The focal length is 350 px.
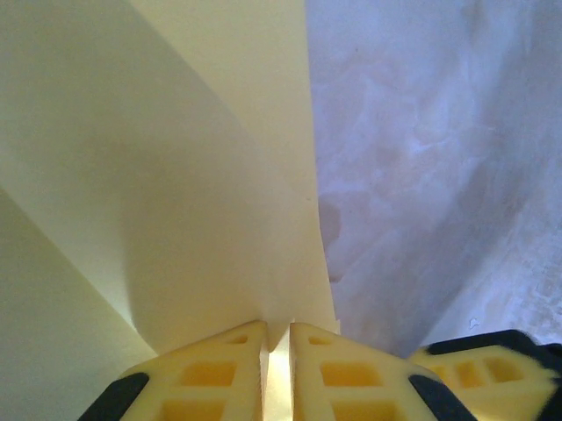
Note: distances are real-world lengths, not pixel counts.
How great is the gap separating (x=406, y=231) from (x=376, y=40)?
66 mm

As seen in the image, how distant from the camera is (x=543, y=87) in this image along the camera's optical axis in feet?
0.558

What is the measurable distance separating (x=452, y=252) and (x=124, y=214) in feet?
0.469

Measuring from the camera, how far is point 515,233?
20.2 cm

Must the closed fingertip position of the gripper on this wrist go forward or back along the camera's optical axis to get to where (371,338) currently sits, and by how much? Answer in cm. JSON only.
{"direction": "forward", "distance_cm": 3.7}

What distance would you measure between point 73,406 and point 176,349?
0.022m

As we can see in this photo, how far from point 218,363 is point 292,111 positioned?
5.7cm

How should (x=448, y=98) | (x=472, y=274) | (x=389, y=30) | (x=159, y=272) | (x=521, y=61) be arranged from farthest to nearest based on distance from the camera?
(x=472, y=274) > (x=521, y=61) > (x=448, y=98) > (x=389, y=30) > (x=159, y=272)

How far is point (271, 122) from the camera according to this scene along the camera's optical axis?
3.03 inches

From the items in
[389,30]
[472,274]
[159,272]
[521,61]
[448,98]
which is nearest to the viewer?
[159,272]

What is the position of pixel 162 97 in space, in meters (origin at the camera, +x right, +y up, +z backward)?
(-0.020, 0.021, -0.061)

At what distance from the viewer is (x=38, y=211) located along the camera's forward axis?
0.055m

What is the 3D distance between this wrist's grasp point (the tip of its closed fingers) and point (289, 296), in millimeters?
12

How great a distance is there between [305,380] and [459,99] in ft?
0.374

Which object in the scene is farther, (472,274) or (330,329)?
(472,274)

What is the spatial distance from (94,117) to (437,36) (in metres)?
0.104

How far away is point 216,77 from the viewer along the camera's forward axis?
66 millimetres

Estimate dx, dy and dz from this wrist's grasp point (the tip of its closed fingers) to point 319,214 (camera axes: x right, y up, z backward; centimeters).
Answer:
(1.1, 3.4, -0.2)

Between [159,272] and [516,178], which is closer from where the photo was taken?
[159,272]

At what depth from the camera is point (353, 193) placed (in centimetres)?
10.2

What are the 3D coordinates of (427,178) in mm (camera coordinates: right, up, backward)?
(55, 13, -126)

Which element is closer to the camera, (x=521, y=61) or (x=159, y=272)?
(x=159, y=272)

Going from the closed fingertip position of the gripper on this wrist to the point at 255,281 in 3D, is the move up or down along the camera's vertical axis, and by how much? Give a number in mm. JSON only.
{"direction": "up", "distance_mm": 17}

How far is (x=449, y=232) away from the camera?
0.148 metres

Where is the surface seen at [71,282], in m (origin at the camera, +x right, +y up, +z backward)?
(-0.036, -0.012, -0.061)

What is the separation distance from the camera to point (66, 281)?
60 mm

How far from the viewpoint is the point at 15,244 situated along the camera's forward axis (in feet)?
0.178
